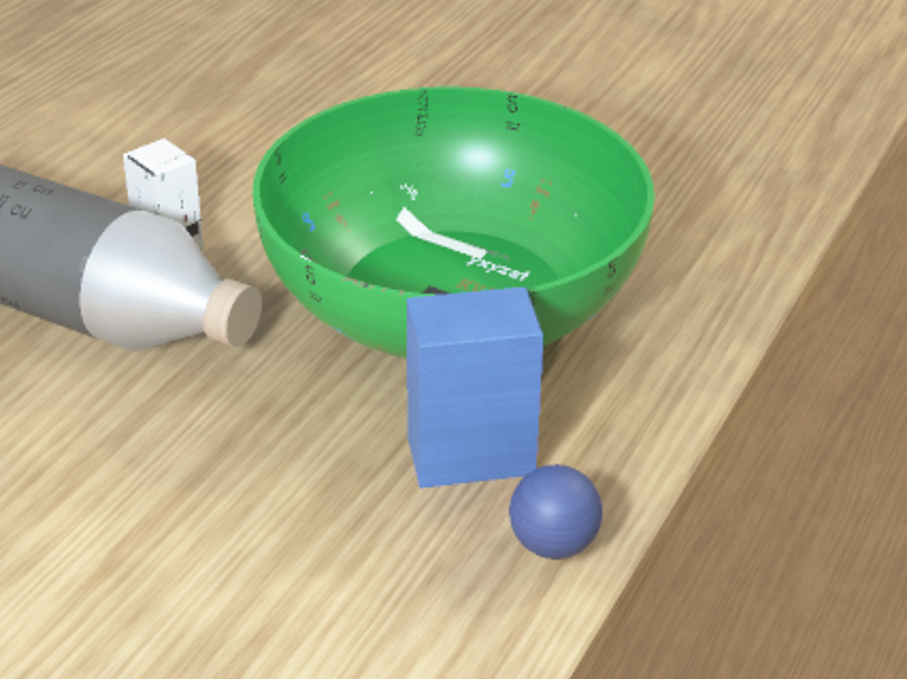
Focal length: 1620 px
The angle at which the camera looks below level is 37 deg.
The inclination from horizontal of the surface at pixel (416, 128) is 74 deg.
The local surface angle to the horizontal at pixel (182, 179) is 90 deg.
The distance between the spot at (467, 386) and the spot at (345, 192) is 20.9cm.
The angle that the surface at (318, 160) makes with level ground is 73 deg.
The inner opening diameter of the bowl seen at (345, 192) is 19.1cm.
